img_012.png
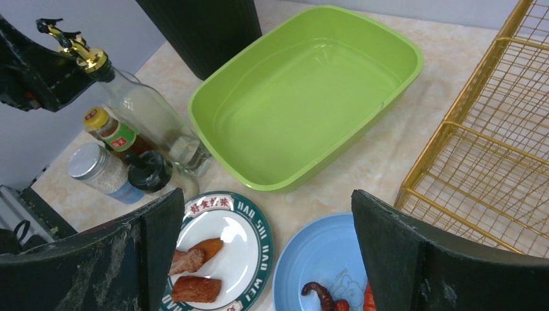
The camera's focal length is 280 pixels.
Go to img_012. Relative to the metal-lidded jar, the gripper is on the right.
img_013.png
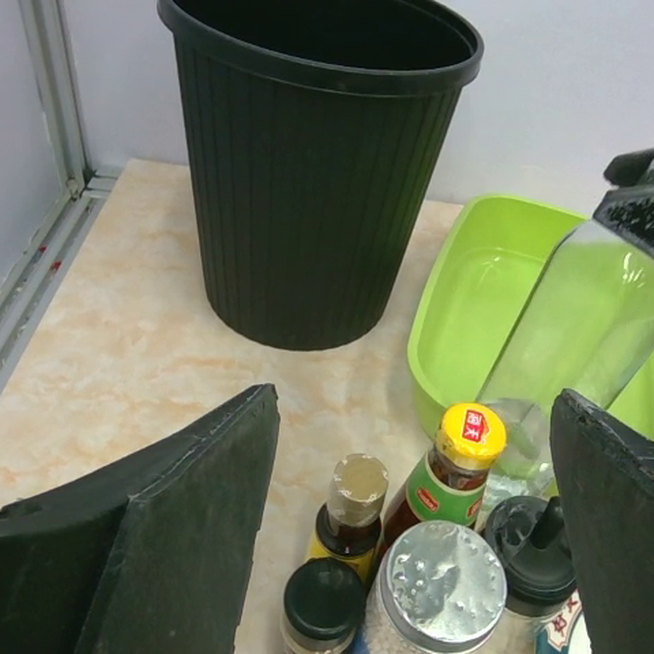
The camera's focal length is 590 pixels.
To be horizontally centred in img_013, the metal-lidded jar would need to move left.
